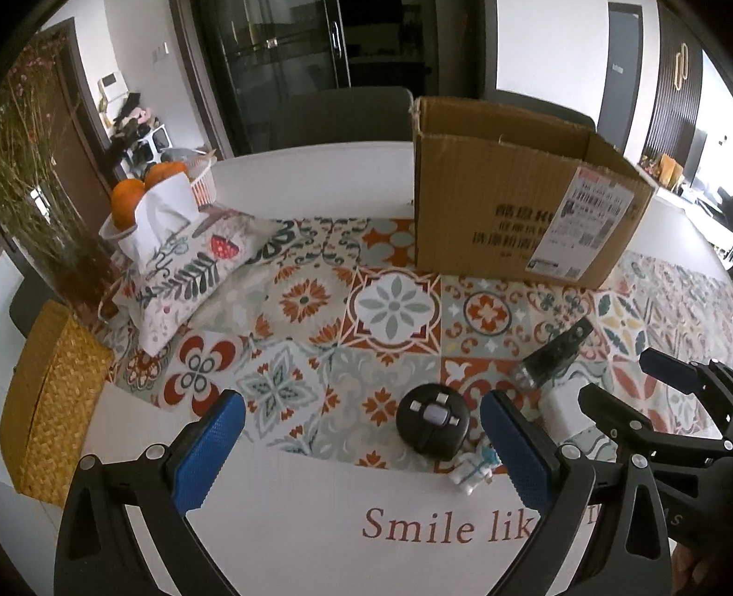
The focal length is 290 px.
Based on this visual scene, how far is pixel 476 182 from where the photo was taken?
7.89 inches

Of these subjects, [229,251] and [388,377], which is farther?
[229,251]

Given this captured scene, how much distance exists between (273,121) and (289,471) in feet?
2.441

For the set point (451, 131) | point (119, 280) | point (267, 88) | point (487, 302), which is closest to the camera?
point (487, 302)

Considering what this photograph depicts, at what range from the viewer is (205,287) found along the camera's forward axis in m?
0.285

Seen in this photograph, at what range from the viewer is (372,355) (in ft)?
0.808

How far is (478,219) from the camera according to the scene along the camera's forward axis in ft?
0.749

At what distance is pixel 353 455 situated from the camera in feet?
0.634

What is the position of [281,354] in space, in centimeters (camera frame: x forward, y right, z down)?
(25.3, -7.8, 5.2)

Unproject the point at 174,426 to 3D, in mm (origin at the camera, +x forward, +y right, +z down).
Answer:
(211, -187, 123)

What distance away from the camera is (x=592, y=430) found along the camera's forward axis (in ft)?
0.565

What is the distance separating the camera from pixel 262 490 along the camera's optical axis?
177mm

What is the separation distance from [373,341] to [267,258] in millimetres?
181

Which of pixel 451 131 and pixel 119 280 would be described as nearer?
pixel 451 131

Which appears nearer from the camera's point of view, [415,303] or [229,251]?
[415,303]

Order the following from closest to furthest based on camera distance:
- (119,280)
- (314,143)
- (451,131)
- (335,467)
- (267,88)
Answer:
(335,467) → (451,131) → (119,280) → (314,143) → (267,88)

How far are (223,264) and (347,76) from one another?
135.4 cm

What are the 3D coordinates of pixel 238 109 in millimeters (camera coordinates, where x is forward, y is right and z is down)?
(1287, -738, -1114)

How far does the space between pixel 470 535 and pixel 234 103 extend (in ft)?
6.263

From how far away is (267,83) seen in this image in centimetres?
117.5

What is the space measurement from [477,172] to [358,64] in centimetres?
161.6

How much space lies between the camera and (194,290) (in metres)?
0.275

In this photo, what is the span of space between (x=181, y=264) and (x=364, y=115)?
525mm
